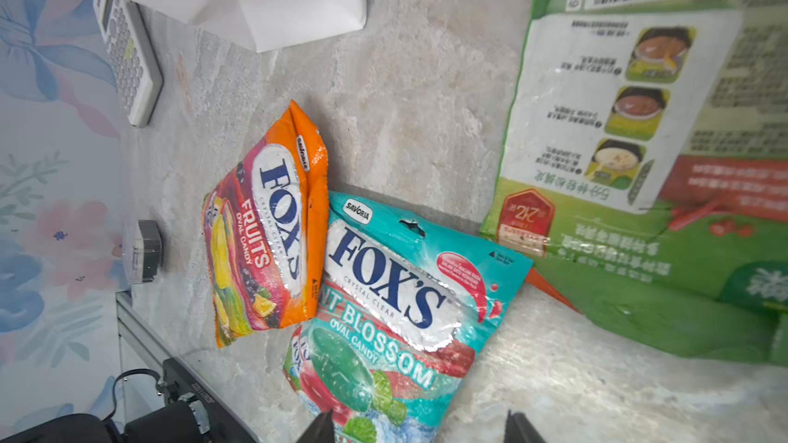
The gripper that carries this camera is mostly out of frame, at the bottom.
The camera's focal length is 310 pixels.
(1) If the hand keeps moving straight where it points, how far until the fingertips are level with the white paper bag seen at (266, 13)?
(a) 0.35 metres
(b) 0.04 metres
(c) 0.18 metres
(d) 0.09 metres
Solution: c
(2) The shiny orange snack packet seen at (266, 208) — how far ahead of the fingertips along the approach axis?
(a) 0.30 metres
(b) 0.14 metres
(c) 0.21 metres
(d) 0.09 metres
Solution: b
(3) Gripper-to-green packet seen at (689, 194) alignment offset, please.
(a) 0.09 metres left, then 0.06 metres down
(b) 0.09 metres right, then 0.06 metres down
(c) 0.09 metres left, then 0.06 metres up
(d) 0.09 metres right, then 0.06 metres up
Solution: d
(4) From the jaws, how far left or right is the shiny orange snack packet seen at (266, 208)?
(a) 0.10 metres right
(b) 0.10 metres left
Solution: b
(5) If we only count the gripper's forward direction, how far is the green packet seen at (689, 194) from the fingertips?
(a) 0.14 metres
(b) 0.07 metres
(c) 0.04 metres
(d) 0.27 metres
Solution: c
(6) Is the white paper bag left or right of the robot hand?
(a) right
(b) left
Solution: b
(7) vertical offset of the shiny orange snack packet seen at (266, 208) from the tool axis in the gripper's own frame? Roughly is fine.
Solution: 0.02 metres up
